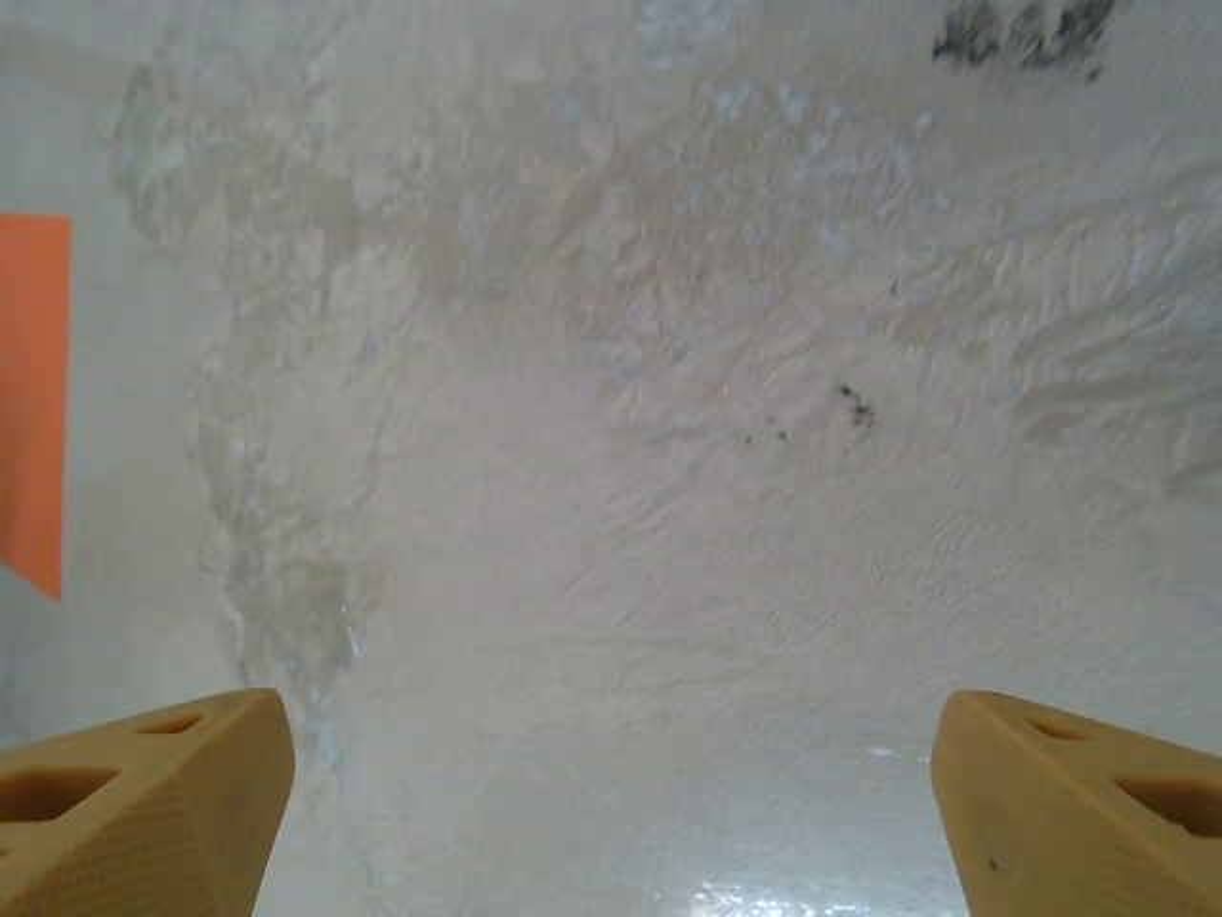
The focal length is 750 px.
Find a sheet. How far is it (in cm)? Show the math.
Pixel: (33, 392)
Edge pixels: (36, 214), (36, 587)
Span in pixels = 587 - 214 = 373 px
True span ≈ 19.6 cm
Depth = focal length · true span / span in pixels = 750 · 19.6 / 373 = 39.4 cm
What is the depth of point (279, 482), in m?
0.272
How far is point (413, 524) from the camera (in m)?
0.233
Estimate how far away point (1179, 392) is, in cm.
12.5
